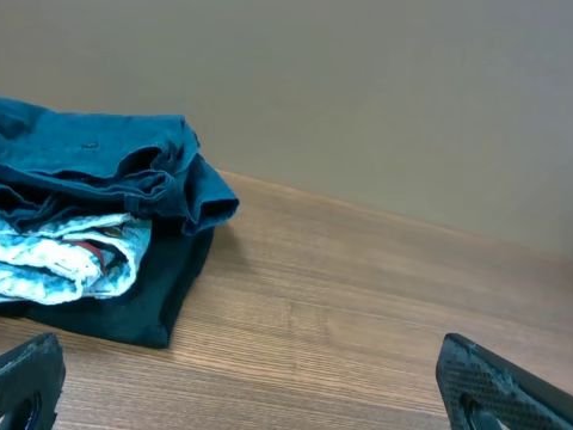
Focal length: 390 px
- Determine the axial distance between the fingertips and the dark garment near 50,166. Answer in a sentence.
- Moving straight along its axis, the tool tip reaches the level of the dark garment near 50,166 after 212 millimetres.
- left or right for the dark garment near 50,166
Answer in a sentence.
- Aligning the TCP with the dark garment near 50,166 requires a shift to the left.
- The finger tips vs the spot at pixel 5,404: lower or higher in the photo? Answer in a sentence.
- In the photo, the finger tips appear higher than the spot at pixel 5,404.
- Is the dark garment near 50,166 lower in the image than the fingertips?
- No.
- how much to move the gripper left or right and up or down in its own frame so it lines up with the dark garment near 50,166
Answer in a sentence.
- To center the dark garment near 50,166 on the tool axis, the gripper moves 156 millimetres to the left and 24 millimetres down.
